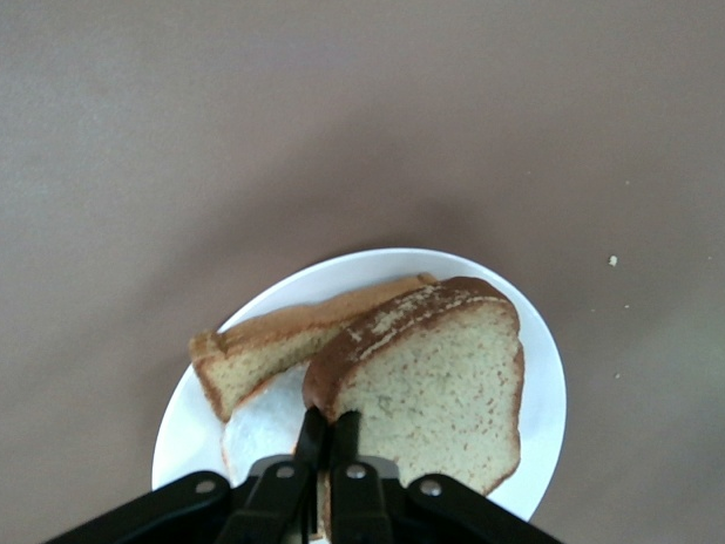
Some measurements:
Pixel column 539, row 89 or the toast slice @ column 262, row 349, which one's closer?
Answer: the toast slice @ column 262, row 349
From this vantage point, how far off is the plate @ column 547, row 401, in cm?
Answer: 26 cm
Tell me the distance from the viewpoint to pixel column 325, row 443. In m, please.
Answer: 0.14 m
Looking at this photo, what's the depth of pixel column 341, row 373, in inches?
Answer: 6 in
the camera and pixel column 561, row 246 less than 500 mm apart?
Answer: yes
